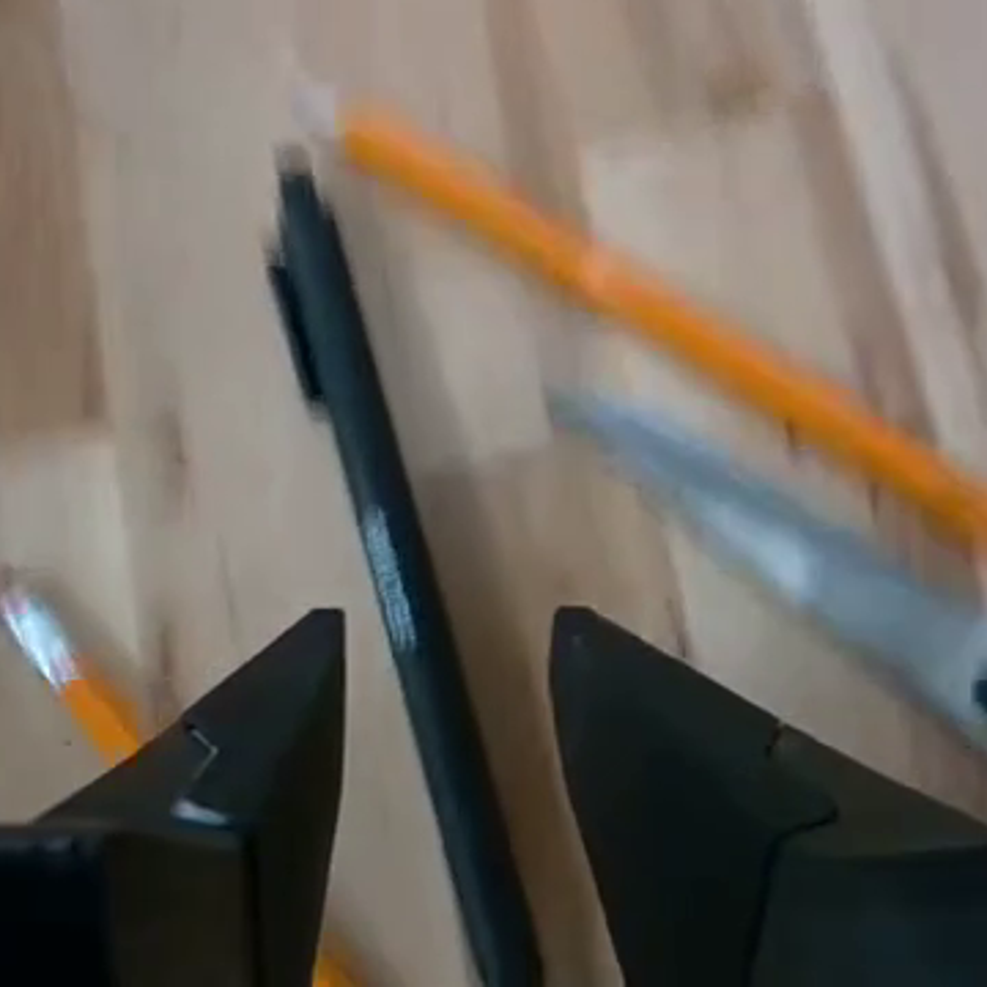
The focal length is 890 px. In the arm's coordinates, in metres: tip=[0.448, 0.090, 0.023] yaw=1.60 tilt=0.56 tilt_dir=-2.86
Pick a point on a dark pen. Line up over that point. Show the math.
Dark pen: pixel (393, 593)
Going straight down, the gripper lands at: (481, 660)
Gap right in the picture ~ -0.014 m
Gap up in the picture ~ 0.010 m
Picture right, in the arm's axes = (cos(yaw), sin(yaw)) = (cos(1.60), sin(1.60)) = (-0.029, 1.000)
Picture up, in the arm's axes = (-sin(yaw), cos(yaw)) = (-1.000, -0.029)
Move = gap right * picture right + gap up * picture up = -0.014 * (-0.029, 1.000) + 0.010 * (-1.000, -0.029) = (-0.010, -0.014) m
New position = tip + move = (0.448, 0.090) + (-0.010, -0.014) = (0.438, 0.076) m
Distance to move = sqrt((-0.010)**2 + (-0.014)**2) = 0.017 m
Already lined up (within 0.02 m)? 0.017 < 0.02, so yes
